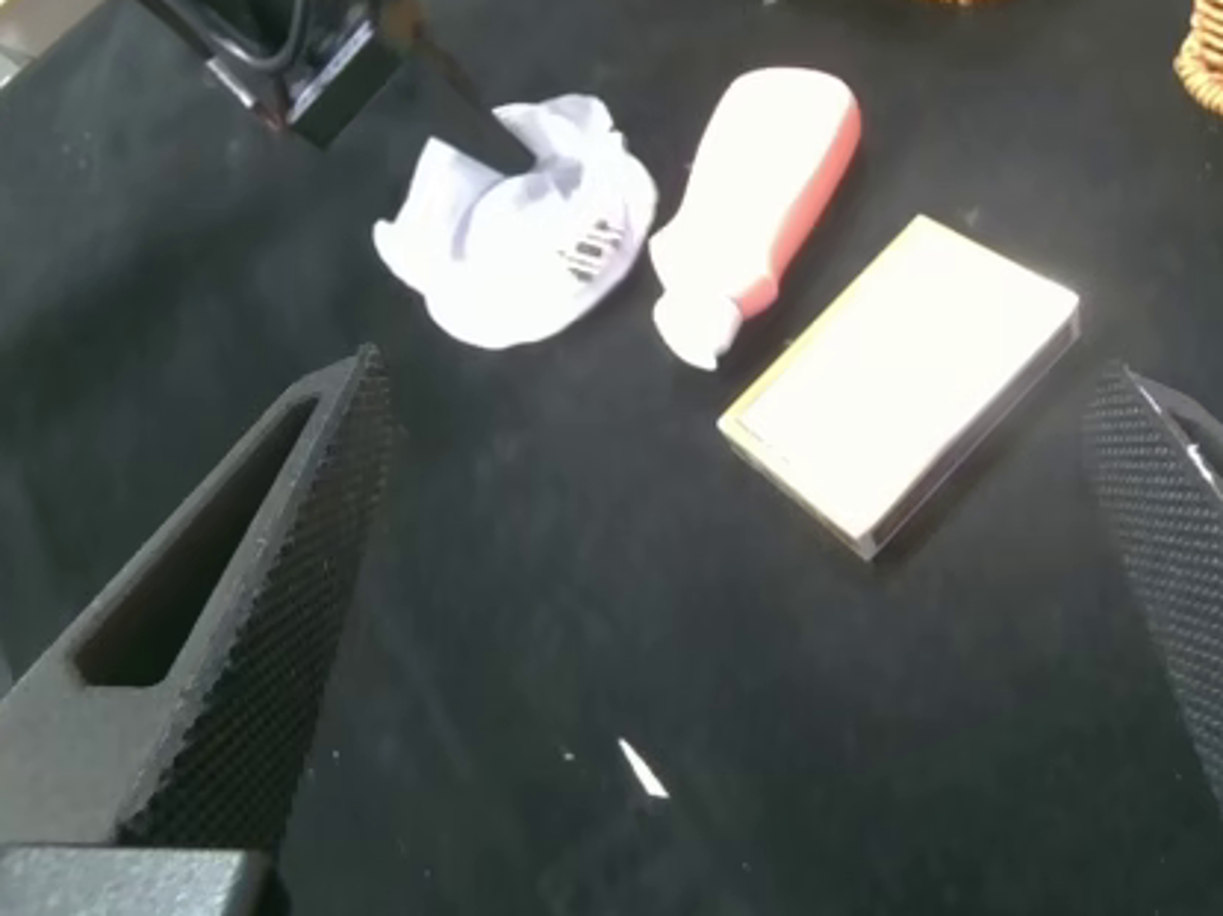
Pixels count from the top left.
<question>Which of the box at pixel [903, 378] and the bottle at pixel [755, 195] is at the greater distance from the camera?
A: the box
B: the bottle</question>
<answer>B</answer>
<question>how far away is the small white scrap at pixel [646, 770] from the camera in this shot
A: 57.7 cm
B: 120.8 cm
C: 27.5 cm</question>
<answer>C</answer>
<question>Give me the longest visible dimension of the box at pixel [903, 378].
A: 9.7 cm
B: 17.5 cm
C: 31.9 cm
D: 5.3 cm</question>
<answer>A</answer>
